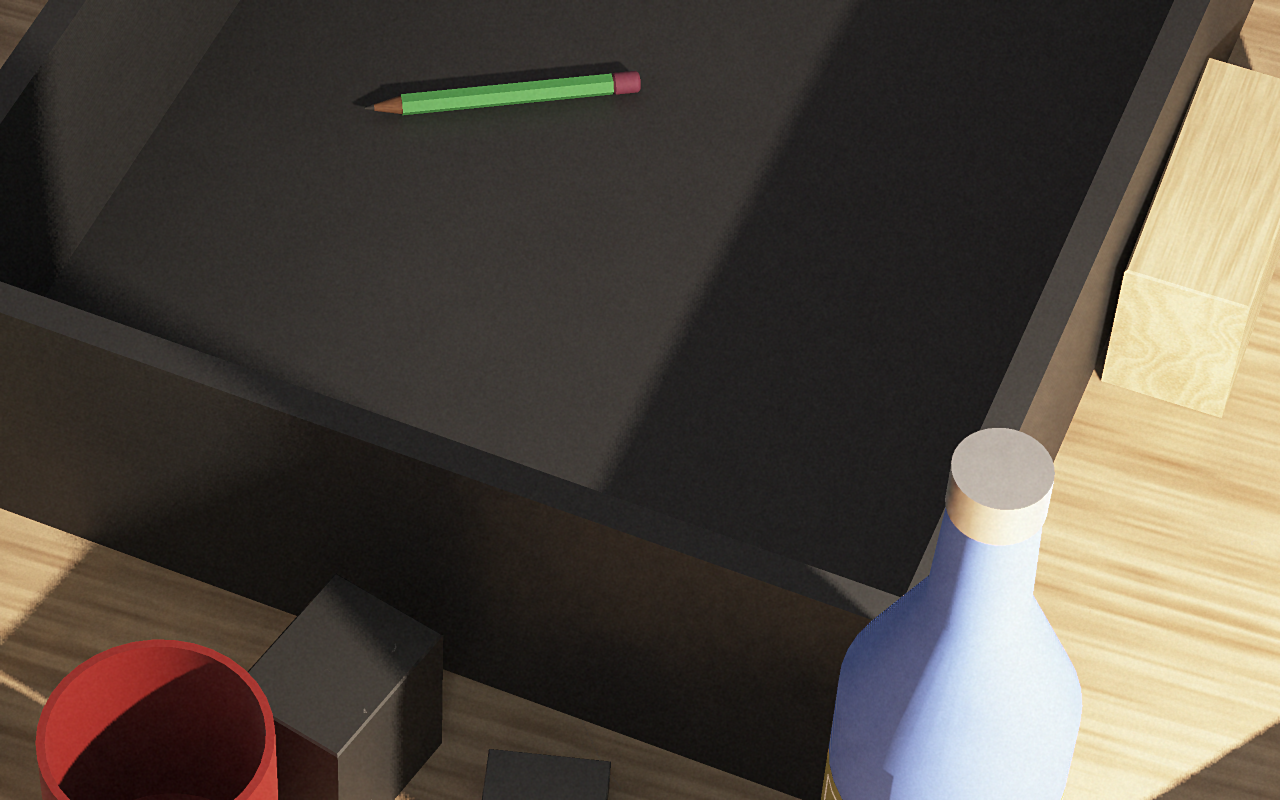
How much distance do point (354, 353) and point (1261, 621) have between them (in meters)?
0.36

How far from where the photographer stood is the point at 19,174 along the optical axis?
4.950ft

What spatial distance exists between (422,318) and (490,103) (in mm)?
113

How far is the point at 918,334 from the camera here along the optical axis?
1584mm

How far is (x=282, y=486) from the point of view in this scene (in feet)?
4.70

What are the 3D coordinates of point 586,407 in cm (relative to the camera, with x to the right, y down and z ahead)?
(-2.1, 0.3, 155.4)

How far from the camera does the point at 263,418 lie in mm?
1405

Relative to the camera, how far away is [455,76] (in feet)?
5.44

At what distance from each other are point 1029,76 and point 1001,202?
0.235 ft

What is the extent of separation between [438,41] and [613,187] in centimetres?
10.6

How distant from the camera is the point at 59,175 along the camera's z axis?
1.55 metres

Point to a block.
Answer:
(1204, 247)

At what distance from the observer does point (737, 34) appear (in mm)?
1681

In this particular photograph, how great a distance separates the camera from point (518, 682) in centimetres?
146.6

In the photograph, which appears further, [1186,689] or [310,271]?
[310,271]

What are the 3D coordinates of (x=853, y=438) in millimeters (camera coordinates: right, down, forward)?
(82, 15, 1550)

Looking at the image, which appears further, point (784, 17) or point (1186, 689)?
point (784, 17)

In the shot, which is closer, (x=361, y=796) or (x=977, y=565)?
(x=977, y=565)

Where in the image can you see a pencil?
(511, 93)
